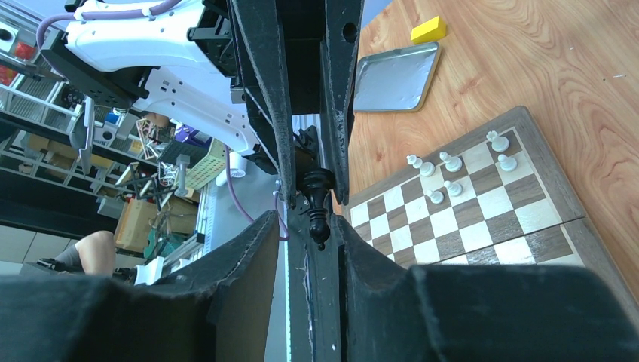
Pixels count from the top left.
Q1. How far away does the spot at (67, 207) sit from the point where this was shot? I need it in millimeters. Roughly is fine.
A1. 3960

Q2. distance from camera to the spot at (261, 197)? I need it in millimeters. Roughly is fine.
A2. 791

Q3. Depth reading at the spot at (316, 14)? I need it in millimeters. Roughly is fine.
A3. 166

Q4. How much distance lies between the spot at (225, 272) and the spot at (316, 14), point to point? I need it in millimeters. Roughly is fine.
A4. 140

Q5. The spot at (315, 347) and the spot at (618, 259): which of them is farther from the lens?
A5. spot at (315, 347)

